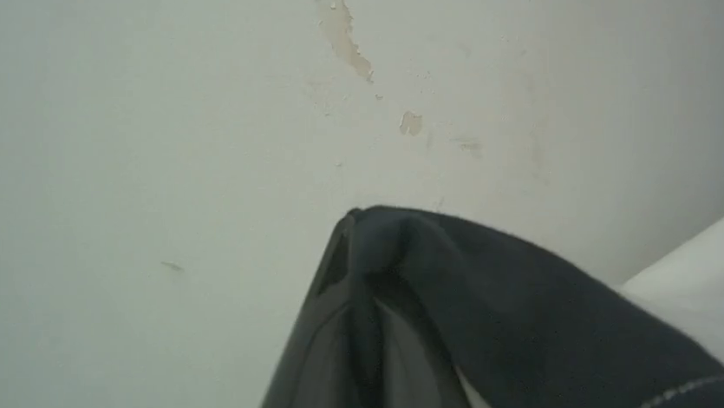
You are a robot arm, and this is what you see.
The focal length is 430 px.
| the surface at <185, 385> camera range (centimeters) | 29.7 |
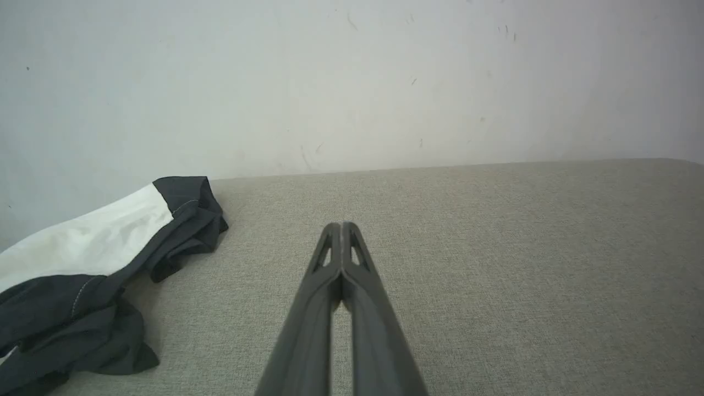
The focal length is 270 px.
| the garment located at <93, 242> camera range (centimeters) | 28.1 |
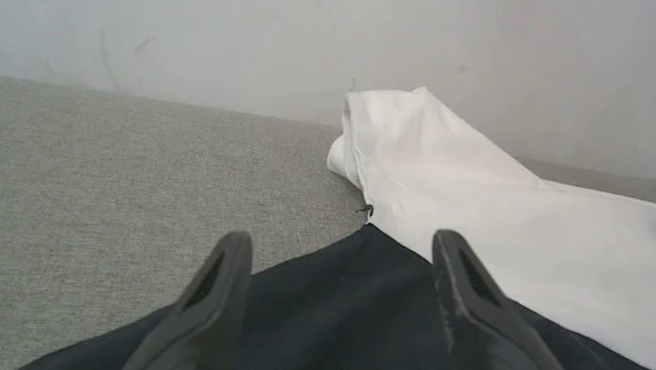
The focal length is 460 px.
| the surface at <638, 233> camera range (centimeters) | 27.7 |
